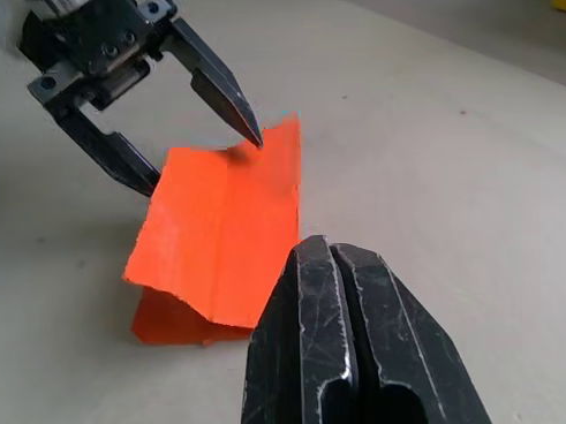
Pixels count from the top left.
Query: Checking: how far is the paper at x=221, y=231 from my camera right now?
(A) 21.4 cm (B) 13.3 cm
Result: A
Query: What distance separates point x=80, y=273 from the camera?
(A) 11.4 cm (B) 22.2 cm (C) 3.0 cm (D) 5.8 cm
Result: B
Query: Find the distance between point x=376, y=194 and the camera.
(A) 67.3 cm (B) 22.5 cm (C) 38.9 cm (D) 116.6 cm
Result: B
Query: Checking: how far is the paper at x=221, y=231 from point x=240, y=96?
(A) 1.6 cm (B) 7.1 cm (C) 3.4 cm
Result: B
Query: Could you estimate how far point x=555, y=188 is from the camera?
(A) 20.5 cm (B) 11.5 cm (C) 36.5 cm
Result: A
Query: Find the distance between point x=240, y=232 and the camera.
(A) 21.5 cm (B) 37.1 cm
Result: A
